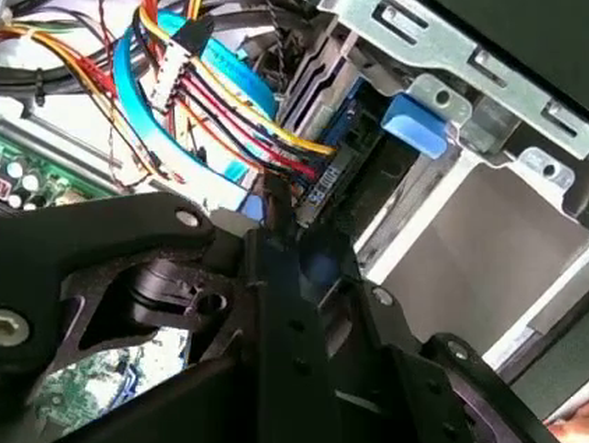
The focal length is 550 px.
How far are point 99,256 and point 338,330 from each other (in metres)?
0.058

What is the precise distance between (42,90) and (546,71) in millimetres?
194

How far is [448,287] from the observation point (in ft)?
0.789

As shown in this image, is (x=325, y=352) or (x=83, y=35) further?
(x=83, y=35)

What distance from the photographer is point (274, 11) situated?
0.706 ft

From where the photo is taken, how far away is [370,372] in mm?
105

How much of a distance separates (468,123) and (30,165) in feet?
0.762

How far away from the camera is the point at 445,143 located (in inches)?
5.58

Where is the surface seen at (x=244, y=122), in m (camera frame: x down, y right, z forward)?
(-0.026, -0.013, 0.145)

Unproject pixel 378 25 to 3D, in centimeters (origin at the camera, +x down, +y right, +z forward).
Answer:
(-4.2, 1.8, 12.4)

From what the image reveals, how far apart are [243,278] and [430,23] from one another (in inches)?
2.69

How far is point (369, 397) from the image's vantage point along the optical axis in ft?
0.321

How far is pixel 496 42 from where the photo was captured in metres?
0.122

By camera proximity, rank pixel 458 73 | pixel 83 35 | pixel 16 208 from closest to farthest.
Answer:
pixel 458 73, pixel 83 35, pixel 16 208

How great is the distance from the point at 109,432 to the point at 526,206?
0.611ft

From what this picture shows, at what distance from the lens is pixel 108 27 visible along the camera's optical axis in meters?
0.273

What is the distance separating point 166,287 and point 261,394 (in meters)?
0.042

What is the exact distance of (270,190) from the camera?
0.147m

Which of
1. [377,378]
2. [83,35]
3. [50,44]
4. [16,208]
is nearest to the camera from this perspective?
[377,378]

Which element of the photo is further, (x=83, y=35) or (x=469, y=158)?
(x=83, y=35)

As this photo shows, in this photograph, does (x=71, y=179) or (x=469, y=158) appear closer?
(x=469, y=158)

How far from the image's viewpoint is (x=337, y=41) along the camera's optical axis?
20.3cm

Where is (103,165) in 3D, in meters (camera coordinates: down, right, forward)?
(-0.030, -0.104, 0.298)
